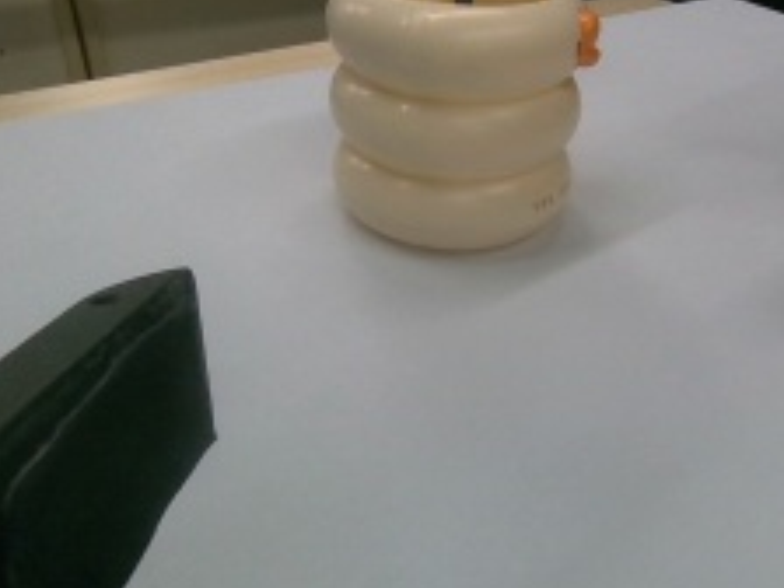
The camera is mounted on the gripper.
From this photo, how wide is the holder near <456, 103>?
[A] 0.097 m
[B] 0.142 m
A
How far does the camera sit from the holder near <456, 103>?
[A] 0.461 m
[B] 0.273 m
B
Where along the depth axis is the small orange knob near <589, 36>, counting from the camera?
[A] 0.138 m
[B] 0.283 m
B
